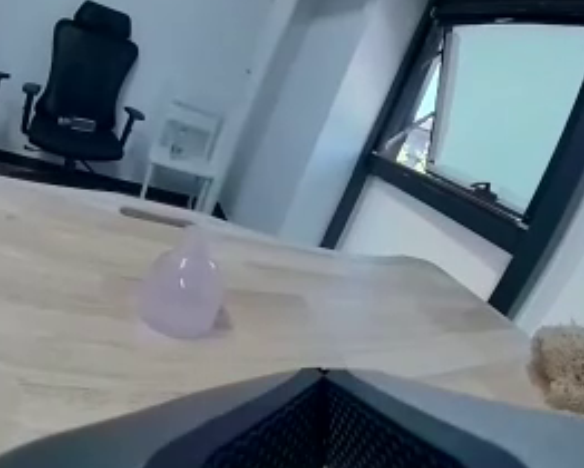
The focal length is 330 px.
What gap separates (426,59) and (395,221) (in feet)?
2.650

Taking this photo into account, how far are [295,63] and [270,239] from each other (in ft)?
5.538

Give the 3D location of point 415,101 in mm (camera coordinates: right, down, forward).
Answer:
(607, -657, 1515)

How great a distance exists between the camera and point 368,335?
41.7cm

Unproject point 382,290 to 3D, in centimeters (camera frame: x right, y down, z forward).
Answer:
(15.5, 10.0, 56.9)

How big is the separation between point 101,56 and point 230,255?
6.426 ft

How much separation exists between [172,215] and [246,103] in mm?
1557

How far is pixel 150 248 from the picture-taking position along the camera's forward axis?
419 millimetres

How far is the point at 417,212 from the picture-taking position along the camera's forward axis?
1326 millimetres

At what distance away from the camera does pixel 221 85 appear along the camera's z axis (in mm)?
2205

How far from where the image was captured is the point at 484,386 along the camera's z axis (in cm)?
38.5

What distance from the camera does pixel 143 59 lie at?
1.945 meters

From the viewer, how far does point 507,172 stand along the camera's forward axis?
1.164 m

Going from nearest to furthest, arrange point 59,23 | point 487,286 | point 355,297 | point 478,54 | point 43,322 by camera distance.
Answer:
1. point 43,322
2. point 355,297
3. point 487,286
4. point 478,54
5. point 59,23

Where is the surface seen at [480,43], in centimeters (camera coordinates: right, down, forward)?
(84.1, -86.0, 124.0)

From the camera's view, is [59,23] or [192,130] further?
[192,130]

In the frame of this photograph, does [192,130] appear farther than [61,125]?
Yes

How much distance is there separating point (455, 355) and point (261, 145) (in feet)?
6.094

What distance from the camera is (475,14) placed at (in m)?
1.122

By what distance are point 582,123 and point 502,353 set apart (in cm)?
72.6

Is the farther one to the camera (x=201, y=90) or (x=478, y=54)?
(x=201, y=90)

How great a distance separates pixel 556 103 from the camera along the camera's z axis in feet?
3.068

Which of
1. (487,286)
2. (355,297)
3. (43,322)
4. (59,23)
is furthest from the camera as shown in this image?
(59,23)
